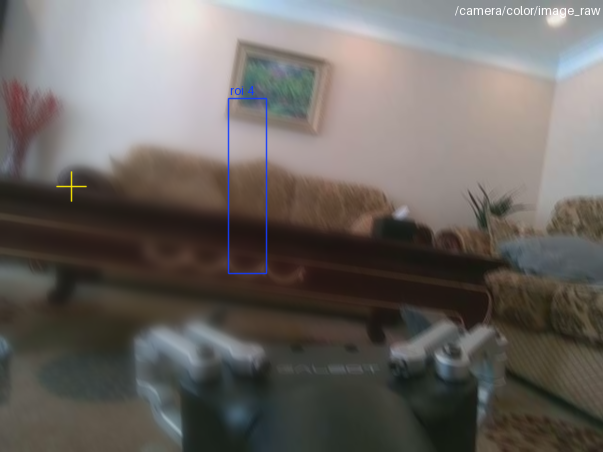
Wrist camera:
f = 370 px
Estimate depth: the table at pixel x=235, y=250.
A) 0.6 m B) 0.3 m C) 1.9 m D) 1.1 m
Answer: D
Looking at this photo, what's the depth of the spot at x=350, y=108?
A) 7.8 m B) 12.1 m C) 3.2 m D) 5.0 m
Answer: C
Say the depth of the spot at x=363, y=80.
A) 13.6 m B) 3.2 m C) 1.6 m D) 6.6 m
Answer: B
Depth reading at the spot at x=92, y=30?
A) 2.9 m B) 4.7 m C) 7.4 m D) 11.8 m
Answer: A
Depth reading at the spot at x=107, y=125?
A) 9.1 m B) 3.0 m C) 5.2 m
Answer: B
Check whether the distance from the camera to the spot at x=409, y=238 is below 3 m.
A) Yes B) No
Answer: A
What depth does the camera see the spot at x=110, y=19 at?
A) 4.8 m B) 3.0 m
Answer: B
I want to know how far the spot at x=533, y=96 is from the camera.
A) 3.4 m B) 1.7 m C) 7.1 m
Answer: A
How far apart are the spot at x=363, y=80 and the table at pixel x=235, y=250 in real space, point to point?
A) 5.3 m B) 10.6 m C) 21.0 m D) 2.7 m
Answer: D
